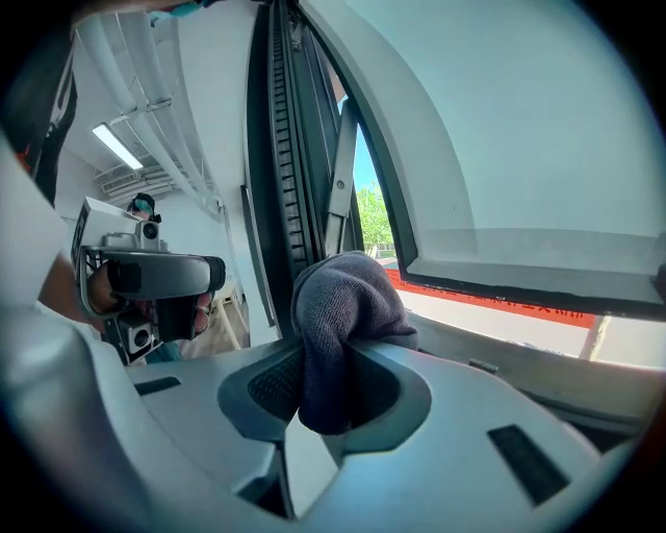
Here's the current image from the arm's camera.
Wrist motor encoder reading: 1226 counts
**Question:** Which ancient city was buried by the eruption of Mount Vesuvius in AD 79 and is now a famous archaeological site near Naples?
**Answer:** Pompeii was buried by that eruption.

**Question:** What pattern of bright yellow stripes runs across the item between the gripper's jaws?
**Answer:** It has no yellow stripes; it is a plain dark greyish colour.

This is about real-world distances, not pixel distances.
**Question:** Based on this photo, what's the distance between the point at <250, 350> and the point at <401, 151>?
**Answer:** The point at <401, 151> lies at a distance from the point at <250, 350> of about 11.3 inches.

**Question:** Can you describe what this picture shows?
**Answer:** A wide-angle view from a gripper holding a bunched dark grey cloth beside an open window, with a person holding a camera-equipped device in a white room on the left.

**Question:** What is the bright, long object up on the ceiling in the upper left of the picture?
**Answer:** A ceiling light

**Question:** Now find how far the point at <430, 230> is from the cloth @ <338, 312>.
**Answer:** Going straight from the cloth @ <338, 312> to the point at <430, 230> covers 7.8 inches.

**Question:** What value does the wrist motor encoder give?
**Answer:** 1226 counts

